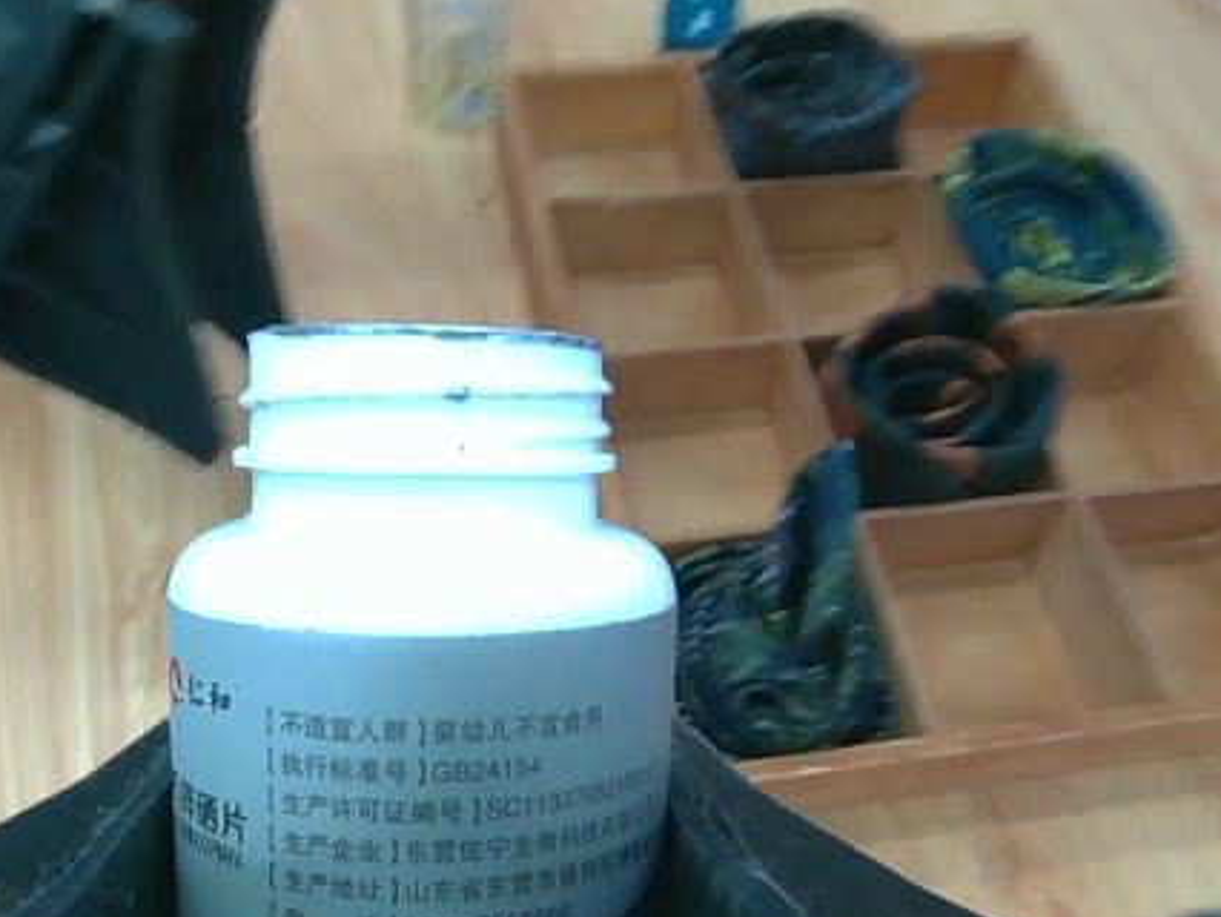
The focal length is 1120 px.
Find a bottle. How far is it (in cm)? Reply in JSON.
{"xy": [419, 651], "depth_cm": 8.9}
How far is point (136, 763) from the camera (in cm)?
11.8
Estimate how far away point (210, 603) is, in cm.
9.6
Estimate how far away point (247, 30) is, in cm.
33.9
